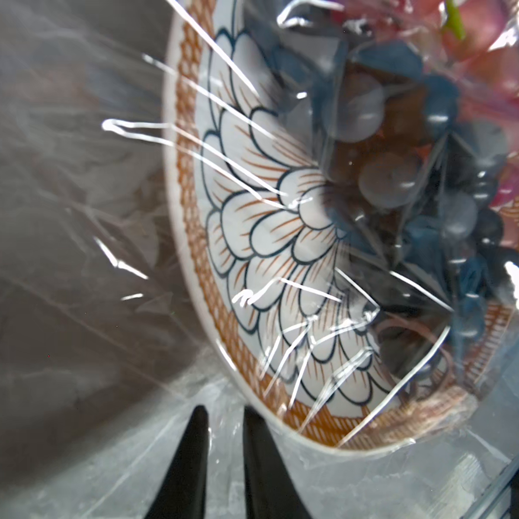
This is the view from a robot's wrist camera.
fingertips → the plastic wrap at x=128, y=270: 57 millimetres
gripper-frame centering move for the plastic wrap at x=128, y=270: 34 millimetres to the left; 39 millimetres up
